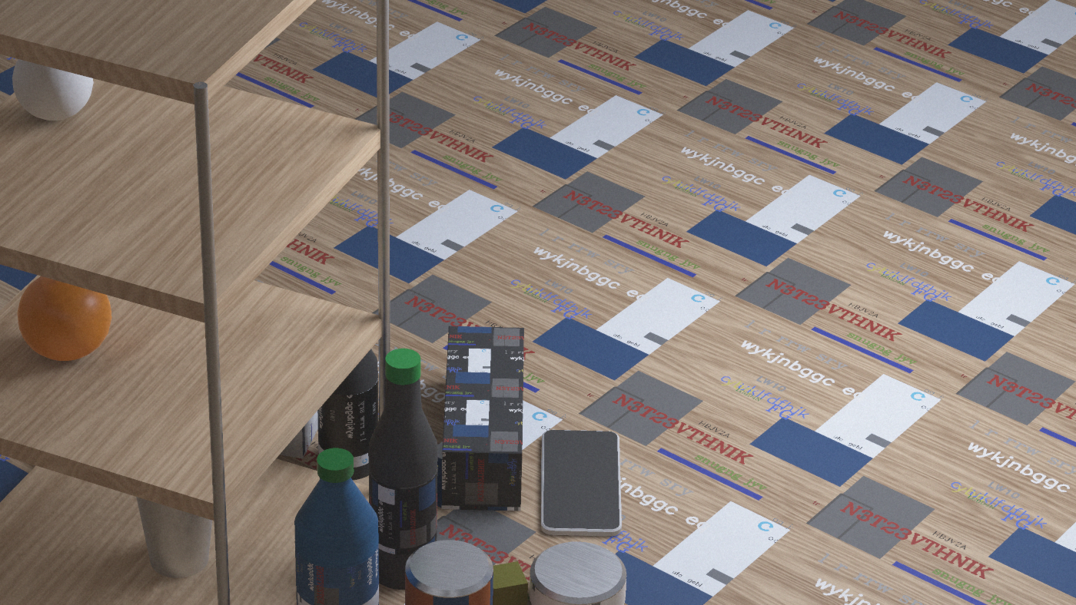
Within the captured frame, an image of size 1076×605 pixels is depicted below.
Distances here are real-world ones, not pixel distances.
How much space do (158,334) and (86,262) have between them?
0.879 feet

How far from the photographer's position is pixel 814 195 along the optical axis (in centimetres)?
317.3

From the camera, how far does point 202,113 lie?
2.15 meters

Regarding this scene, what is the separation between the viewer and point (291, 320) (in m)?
2.58

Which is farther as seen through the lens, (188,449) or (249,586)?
(249,586)

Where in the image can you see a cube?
(509, 585)

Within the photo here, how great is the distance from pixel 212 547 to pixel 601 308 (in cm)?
54.7

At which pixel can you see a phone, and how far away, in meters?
(580, 483), 2.733 meters

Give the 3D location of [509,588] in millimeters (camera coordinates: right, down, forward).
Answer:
(-25, 250, 2574)

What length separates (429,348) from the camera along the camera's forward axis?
2.92m

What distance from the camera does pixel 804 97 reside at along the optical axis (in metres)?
3.34

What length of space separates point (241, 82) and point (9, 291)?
47.3cm

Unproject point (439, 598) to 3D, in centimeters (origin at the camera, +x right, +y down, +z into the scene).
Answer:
(-8.2, 24.6, 244.5)

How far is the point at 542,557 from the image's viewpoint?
2601 millimetres

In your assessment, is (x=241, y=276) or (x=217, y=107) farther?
(x=217, y=107)

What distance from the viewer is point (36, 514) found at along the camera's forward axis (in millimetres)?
2659

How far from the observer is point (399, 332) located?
9.652 feet

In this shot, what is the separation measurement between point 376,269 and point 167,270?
29.52 inches

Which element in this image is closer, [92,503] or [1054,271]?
[92,503]
